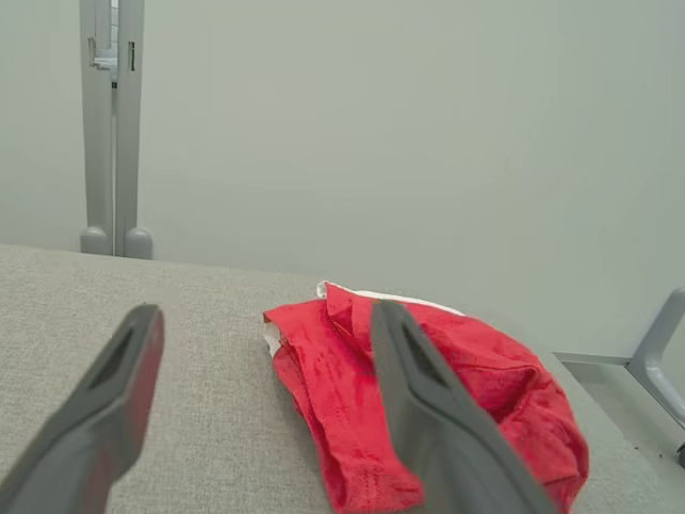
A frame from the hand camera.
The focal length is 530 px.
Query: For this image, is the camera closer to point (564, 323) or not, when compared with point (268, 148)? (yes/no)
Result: No.
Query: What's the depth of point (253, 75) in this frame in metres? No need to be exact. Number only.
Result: 0.66
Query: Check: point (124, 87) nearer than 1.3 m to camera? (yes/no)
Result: Yes.
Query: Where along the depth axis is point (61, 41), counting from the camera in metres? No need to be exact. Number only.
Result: 0.58
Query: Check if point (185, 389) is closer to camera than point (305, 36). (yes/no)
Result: Yes.
